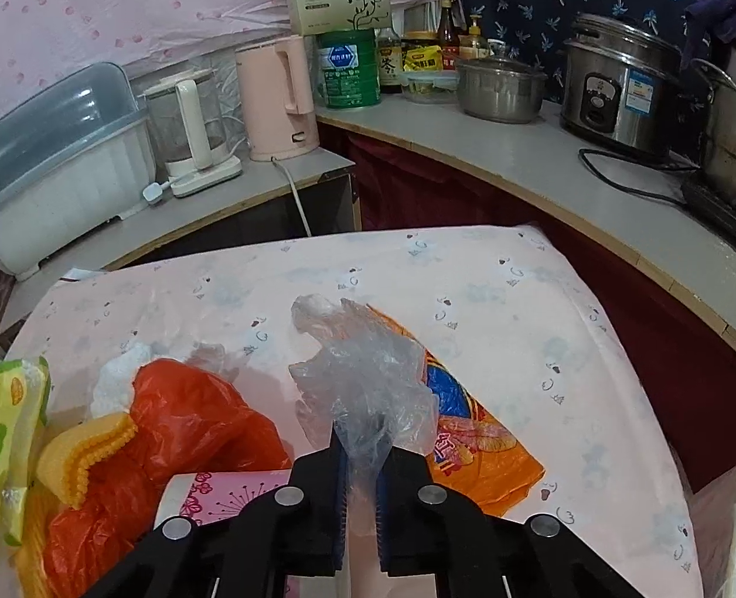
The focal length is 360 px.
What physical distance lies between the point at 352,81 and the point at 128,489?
768 millimetres

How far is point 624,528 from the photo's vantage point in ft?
0.444

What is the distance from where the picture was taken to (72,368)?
0.862 ft

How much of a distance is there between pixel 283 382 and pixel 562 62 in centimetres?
104.4

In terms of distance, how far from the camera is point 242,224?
1.804 feet

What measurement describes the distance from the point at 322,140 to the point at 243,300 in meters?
0.568

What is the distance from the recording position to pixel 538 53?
0.776 m

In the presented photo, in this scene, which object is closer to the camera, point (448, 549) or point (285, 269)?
point (448, 549)

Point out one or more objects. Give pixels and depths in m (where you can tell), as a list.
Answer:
- orange printed snack bag [482,445]: 0.174 m
- crumpled clear plastic film [360,374]

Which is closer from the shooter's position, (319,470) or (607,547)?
(319,470)

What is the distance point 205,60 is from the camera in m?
0.633

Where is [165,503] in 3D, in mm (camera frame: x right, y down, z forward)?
(-88, 86, 120)

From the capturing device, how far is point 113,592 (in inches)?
1.48

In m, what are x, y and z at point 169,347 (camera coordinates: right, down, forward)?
(-0.167, 0.037, 0.271)

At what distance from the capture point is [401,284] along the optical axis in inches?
11.89

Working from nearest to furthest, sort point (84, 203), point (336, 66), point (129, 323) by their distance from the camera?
point (129, 323) → point (84, 203) → point (336, 66)

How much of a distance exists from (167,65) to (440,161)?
0.635 meters

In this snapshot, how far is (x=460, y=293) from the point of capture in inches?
11.35
